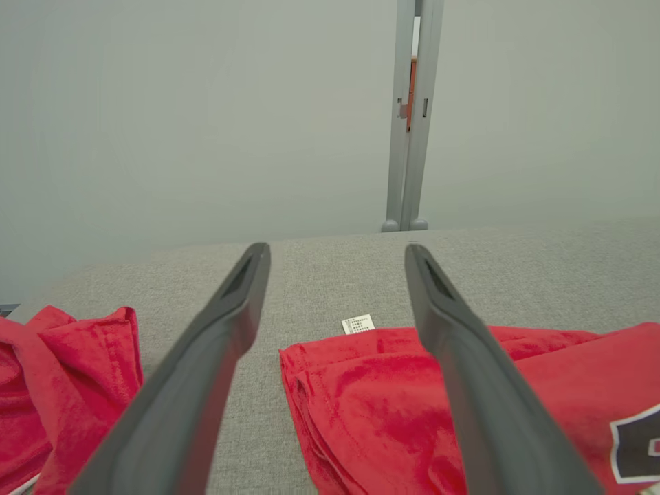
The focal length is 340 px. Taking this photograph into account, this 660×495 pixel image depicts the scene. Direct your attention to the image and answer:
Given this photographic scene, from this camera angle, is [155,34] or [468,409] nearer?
[468,409]

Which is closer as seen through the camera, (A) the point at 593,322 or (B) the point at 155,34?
(A) the point at 593,322

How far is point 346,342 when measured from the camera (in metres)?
0.257

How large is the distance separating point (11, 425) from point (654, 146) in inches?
44.17

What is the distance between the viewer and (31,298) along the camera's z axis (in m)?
0.372

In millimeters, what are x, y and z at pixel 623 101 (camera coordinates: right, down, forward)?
(610, -304, 669)

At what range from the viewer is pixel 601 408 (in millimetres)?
171

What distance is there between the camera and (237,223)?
732 millimetres

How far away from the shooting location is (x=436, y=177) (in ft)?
2.367

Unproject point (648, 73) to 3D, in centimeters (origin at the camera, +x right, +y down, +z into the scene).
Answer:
(64.7, -35.2, 64.3)

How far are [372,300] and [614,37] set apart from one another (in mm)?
733

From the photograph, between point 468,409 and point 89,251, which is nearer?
point 468,409

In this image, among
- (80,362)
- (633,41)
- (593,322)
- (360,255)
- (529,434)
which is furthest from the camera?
(633,41)

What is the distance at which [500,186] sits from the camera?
0.744m

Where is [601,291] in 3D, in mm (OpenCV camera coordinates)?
(264, 43, 323)

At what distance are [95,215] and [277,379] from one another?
65.9cm

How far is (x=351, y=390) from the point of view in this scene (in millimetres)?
220

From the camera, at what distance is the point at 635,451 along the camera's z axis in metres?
0.171

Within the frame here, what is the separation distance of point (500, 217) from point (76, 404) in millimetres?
824

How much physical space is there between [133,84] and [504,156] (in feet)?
2.436

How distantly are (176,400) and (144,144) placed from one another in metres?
0.695

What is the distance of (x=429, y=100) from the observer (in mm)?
639

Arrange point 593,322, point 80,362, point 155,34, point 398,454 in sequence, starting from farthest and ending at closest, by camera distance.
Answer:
point 155,34, point 593,322, point 80,362, point 398,454
